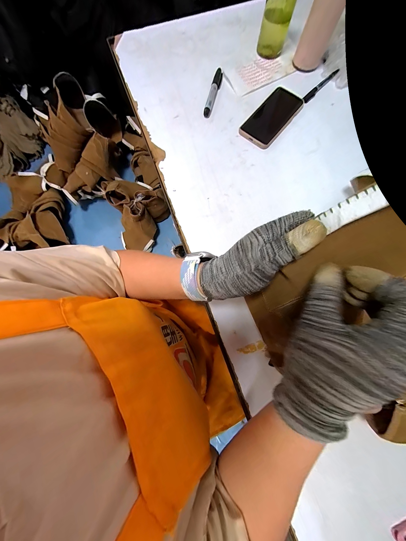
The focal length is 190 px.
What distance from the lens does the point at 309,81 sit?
489 mm

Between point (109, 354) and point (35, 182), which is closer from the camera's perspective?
point (109, 354)

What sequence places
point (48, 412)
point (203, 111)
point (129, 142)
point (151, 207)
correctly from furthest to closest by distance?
point (129, 142)
point (151, 207)
point (203, 111)
point (48, 412)

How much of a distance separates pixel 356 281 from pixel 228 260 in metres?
0.110

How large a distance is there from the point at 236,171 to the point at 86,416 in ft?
1.493

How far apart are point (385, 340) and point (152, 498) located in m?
0.209

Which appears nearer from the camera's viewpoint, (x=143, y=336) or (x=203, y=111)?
(x=143, y=336)

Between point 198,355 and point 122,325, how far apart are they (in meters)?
0.281

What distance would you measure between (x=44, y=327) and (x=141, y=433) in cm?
12.9

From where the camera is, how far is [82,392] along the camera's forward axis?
0.514ft

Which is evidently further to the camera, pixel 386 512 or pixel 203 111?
pixel 203 111

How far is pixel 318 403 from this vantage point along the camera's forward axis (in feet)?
0.476

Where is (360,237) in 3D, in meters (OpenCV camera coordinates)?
(0.132, -0.028, 0.160)

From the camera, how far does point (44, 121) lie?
1033 millimetres

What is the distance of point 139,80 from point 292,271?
600mm

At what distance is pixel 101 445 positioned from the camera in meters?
0.145

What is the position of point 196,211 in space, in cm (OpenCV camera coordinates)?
(-1.4, -12.1, 39.2)

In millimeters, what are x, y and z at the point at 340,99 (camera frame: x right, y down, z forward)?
(341, -424, 471)

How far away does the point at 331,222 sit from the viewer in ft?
0.526

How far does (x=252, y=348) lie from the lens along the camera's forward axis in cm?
33.9

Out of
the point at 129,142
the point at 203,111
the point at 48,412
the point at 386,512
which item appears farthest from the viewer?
the point at 129,142

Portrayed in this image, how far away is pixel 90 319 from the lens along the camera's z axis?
0.203m

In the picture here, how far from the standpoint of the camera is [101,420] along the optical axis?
6.05 inches
